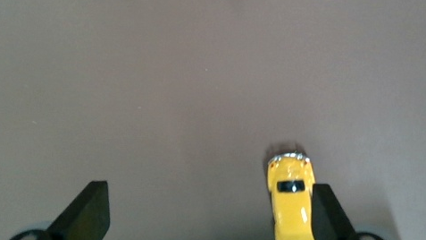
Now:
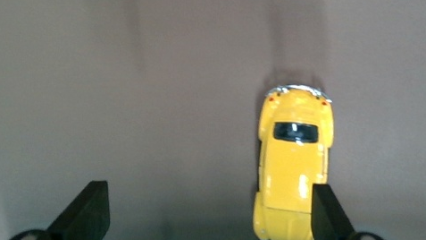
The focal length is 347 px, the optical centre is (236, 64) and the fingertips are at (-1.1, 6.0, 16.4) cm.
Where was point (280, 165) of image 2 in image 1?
[285, 206]
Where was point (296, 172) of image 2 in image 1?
[296, 209]
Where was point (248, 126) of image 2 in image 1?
[261, 183]
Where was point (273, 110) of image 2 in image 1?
[274, 173]
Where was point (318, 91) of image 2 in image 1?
[301, 155]
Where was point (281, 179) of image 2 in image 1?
[288, 214]
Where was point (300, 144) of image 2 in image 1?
[295, 193]
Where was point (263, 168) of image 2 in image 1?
[275, 209]
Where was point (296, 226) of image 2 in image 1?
out of view
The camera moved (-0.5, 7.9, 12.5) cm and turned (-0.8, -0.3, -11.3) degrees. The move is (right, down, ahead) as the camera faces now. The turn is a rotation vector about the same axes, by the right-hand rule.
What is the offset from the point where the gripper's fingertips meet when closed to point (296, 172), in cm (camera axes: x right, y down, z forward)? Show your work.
Match in image 1: (296, 209)
Lens distortion: small
With the camera's turn undone = (296, 209) rotated by (0.8, 0.3, 11.3) degrees = (269, 213)
Parallax in y = 213 − 172 = 41 px
Pixels from centre = 213 − 64 = 149 px
Depth = (focal length × move down − pixels from centre × move ahead) / parallax = (347 × 7.9 − 149 × 12.5) / 41 = (2741.3 − 1862.5) / 41 = 878.8 / 41 = 21.4 cm
Right of the camera = (x − centre x) × depth / focal length = (296 − 236) × 21.4 / 347 = 3.7 cm
Down from the camera = (y − centre y) × depth / focal length = (172 − 64) × 21.4 / 347 = 6.7 cm
From the fingertips = (right, down, depth) − fingertips = (3.7, 6.7, 21.4) − (-1.1, 6.0, 16.4) = (4.8, 0.7, 5.0) cm
Is that point where the fingertips would close? no
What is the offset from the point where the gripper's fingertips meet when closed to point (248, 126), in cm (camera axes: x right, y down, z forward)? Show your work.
Match in image 1: (261, 183)
Lens distortion: small
With the camera's turn undone = (261, 183) rotated by (0.8, 0.3, 11.3) degrees = (239, 180)
Parallax in y = 180 − 126 = 54 px
Pixels from centre = 180 − 64 = 116 px
Depth = (focal length × move down − pixels from centre × move ahead) / parallax = (347 × 7.9 − 116 × 12.5) / 54 = (2741.3 − 1450) / 54 = 1291.3 / 54 = 23.9 cm
Right of the camera = (x − centre x) × depth / focal length = (248 − 236) × 23.9 / 347 = 0.8 cm
Down from the camera = (y − centre y) × depth / focal length = (126 − 64) × 23.9 / 347 = 4.3 cm
From the fingertips = (right, down, depth) − fingertips = (0.8, 4.3, 23.9) − (-1.1, 6.0, 16.4) = (1.9, -1.7, 7.5) cm
Is that point where the fingertips would close? no
